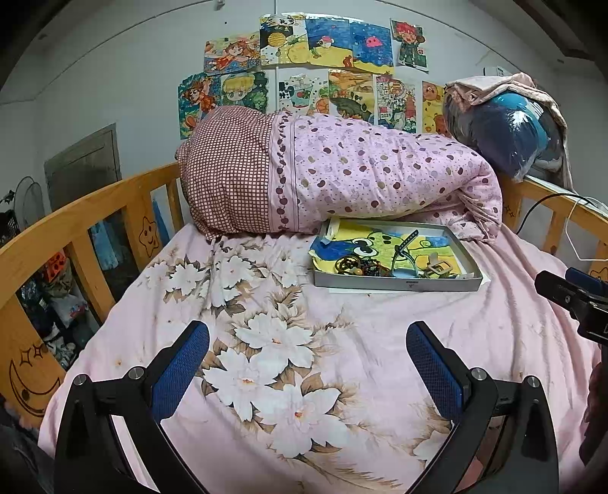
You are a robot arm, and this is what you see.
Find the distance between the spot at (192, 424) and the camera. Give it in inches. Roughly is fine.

7 inches.

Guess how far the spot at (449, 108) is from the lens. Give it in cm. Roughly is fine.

Depth: 69 centimeters.

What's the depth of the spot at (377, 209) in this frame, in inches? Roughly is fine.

It's 21 inches away.

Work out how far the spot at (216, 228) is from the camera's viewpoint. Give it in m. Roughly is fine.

It's 0.58 meters away.

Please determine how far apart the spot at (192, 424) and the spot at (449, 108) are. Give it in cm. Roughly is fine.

120 centimeters

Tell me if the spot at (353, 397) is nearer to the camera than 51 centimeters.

yes

